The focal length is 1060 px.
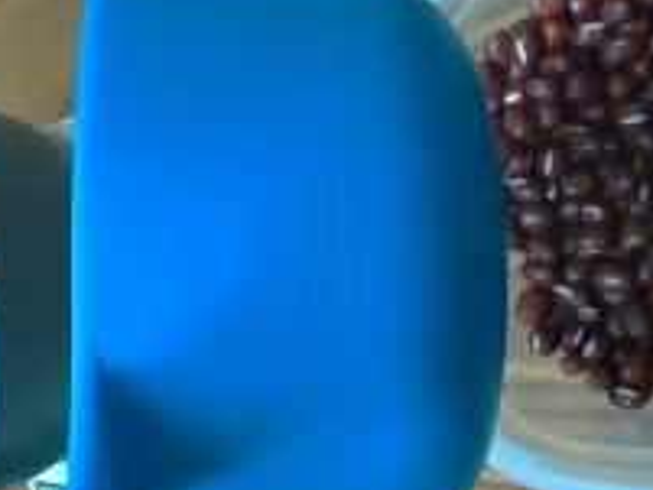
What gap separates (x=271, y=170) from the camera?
0.091 meters

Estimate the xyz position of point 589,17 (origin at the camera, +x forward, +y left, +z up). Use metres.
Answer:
(0.232, -0.052, 0.047)

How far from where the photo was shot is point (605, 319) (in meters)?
0.240

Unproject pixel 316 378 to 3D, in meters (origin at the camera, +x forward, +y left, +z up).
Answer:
(0.091, 0.001, -0.011)

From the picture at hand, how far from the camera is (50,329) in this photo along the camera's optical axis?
34.6cm

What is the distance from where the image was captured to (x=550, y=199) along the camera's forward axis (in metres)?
0.240

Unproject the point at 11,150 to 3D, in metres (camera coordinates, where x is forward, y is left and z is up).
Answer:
(0.360, 0.111, 0.033)

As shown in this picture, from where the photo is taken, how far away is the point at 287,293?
9.0 cm

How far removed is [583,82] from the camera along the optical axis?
234 millimetres

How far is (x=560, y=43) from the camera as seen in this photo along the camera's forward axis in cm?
23.5

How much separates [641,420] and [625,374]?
1.3 cm

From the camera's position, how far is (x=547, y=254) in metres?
0.243

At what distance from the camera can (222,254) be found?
88 mm

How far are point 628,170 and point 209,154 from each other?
0.160 meters
